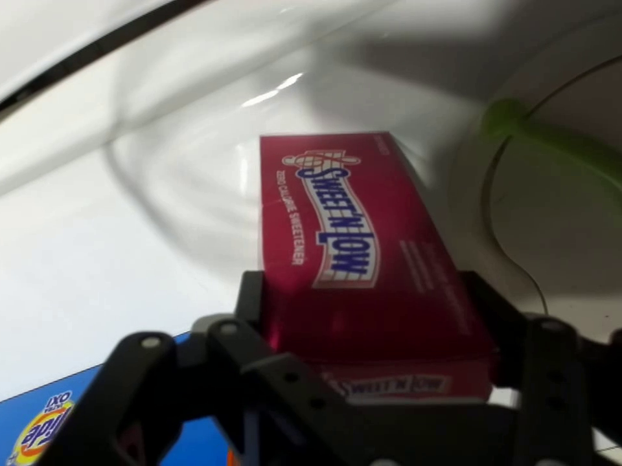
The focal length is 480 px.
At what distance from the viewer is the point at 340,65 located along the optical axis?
24.3 centimetres

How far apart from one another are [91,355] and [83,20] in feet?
0.753

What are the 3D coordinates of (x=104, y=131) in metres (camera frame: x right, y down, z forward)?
(-0.117, -0.058, 0.262)

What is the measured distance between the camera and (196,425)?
0.270m

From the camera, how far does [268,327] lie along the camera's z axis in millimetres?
137

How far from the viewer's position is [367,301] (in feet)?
0.476

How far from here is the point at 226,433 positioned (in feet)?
0.382

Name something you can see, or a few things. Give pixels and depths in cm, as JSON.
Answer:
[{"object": "small pink-and-white upright cardboard box", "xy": [345, 239], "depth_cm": 16.7}]

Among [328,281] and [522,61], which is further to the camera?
[522,61]

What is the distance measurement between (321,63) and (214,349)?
0.175m

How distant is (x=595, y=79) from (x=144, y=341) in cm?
24.0

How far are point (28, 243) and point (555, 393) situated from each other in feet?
0.968

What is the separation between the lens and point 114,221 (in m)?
0.281

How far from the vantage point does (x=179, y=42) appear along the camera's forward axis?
24.3cm

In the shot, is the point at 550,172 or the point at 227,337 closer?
the point at 227,337

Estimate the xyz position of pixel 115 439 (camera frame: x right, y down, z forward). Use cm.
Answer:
(-3.5, 3.6, 8.1)

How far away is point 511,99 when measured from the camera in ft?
0.804

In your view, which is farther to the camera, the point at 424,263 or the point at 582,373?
the point at 424,263
